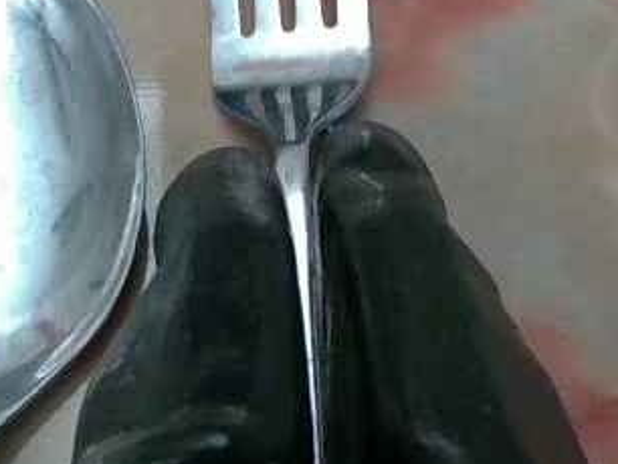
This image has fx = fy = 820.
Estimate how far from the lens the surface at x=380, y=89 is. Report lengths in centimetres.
Roughly 12 centimetres.
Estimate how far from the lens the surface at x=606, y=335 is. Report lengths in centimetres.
Roughly 11 centimetres.
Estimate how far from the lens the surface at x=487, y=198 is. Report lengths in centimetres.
Roughly 12 centimetres.
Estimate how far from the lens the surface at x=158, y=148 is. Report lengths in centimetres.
Roughly 11 centimetres.
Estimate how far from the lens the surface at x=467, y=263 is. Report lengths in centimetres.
Roughly 8 centimetres.
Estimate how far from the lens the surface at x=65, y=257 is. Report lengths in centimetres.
Roughly 10 centimetres.
